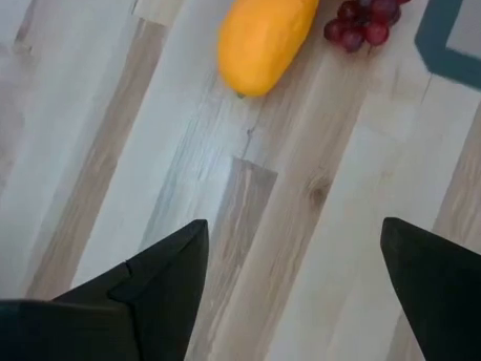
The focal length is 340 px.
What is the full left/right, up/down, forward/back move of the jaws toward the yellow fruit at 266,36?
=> 9 millimeters to the left; 66 millimeters up; 167 millimeters forward
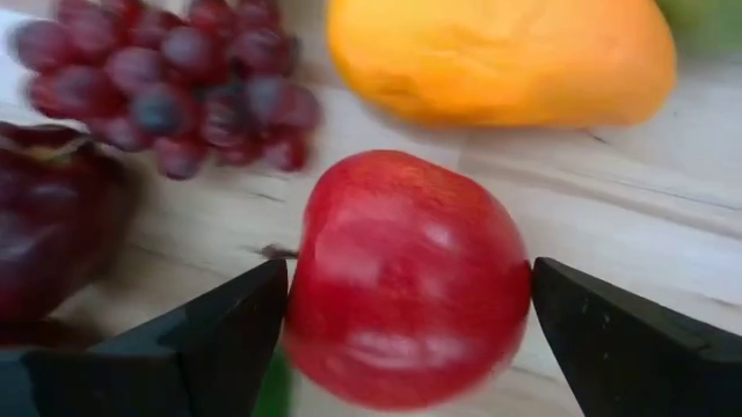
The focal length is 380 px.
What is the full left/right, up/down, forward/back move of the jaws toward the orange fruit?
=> 27 millimeters to the right; 59 millimeters up; 24 millimeters forward
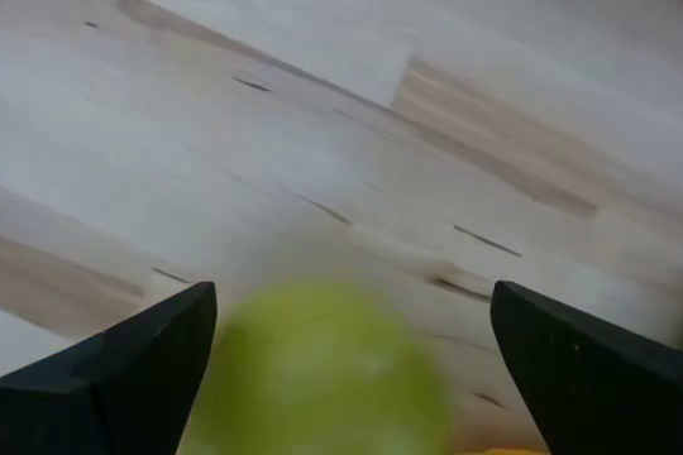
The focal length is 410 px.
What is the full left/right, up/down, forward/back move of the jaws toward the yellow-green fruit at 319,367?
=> 8 millimeters to the left; 45 millimeters down; 28 millimeters forward
